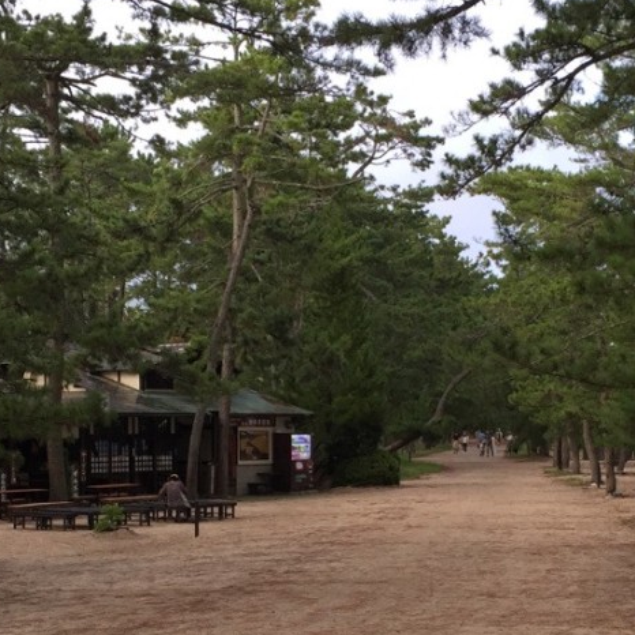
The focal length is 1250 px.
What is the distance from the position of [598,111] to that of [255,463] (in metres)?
27.8

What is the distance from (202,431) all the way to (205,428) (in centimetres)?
226

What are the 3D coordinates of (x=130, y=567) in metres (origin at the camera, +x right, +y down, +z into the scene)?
(-2.75, 3.66, 18.15)

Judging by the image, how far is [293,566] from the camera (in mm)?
17918

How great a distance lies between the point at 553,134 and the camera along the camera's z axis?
24.5 m

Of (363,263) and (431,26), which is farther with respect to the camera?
(363,263)

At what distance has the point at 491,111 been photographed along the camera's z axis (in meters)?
13.0

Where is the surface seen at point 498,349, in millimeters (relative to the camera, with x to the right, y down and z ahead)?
(2155, 387, 14944)

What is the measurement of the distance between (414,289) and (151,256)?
30.8 metres

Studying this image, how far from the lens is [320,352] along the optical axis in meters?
41.7

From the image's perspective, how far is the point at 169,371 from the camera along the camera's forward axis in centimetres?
2766

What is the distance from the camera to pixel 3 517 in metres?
28.4

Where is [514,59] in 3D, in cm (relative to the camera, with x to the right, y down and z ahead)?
(198, -257, 1293)

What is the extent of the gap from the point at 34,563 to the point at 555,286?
42.1 ft

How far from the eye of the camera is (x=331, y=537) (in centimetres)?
2308

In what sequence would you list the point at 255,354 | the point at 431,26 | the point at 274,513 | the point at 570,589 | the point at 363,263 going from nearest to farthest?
the point at 431,26 < the point at 570,589 < the point at 274,513 < the point at 255,354 < the point at 363,263

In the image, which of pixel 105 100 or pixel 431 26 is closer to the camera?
pixel 431 26

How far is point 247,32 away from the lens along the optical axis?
48.8 ft

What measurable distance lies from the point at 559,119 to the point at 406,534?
8.15 meters

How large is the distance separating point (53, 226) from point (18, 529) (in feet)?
34.1

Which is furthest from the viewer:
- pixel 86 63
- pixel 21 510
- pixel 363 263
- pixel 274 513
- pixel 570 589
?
pixel 363 263

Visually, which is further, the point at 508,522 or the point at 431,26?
the point at 508,522

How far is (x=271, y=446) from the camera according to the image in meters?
41.5
